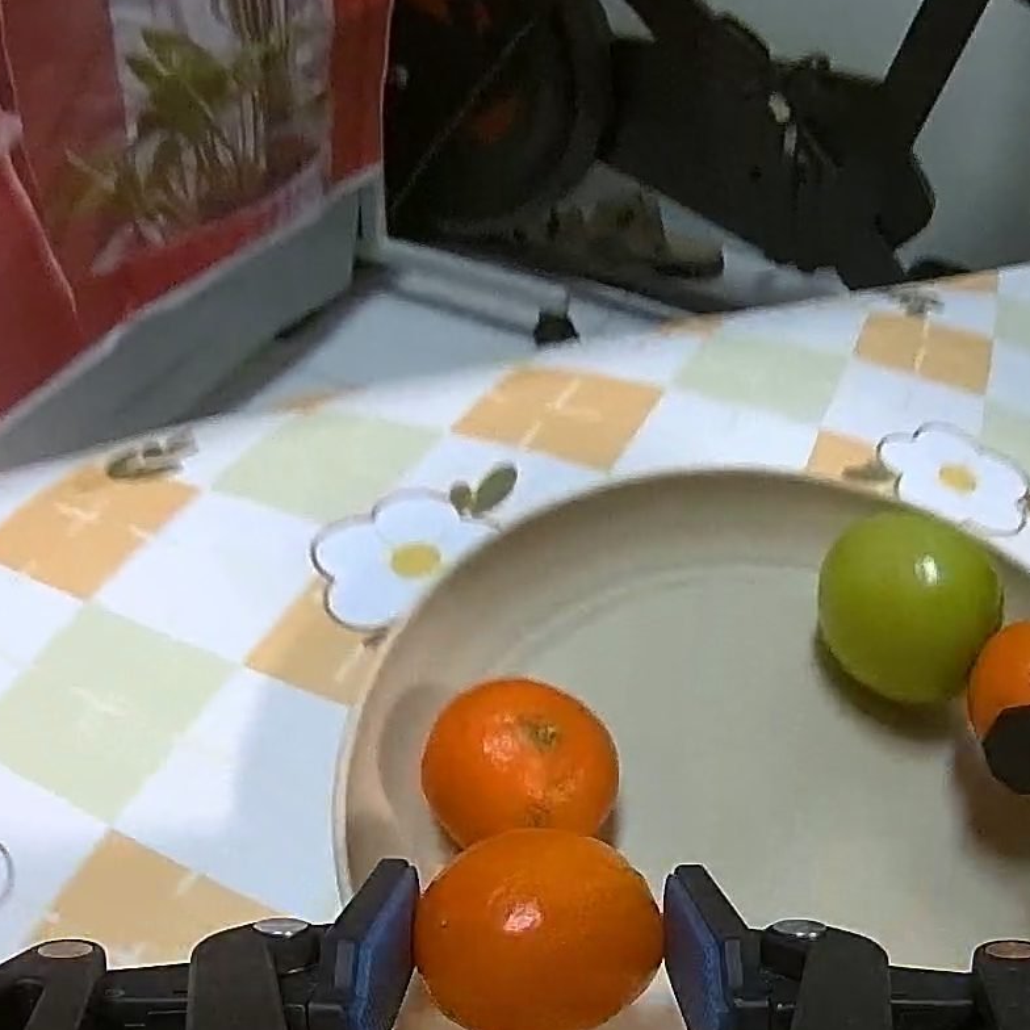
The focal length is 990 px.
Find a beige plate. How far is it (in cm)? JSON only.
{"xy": [661, 598], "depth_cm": 25.6}
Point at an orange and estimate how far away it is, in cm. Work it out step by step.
Pixel: (537, 929)
Endpoints: (425, 985), (647, 884)
Apparent span = sqrt((647 - 425)^2 + (985 - 884)^2) = 244 px
Real span: about 3.7 cm
Distance = focal length * real span / apparent span = 990 * 3.7 / 244 = 15.0 cm
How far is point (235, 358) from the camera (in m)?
1.062
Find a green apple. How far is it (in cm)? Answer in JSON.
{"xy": [909, 598], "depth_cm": 21.8}
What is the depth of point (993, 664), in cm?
20.4
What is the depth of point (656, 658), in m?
0.246
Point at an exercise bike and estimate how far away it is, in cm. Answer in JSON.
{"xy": [515, 88], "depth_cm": 105.7}
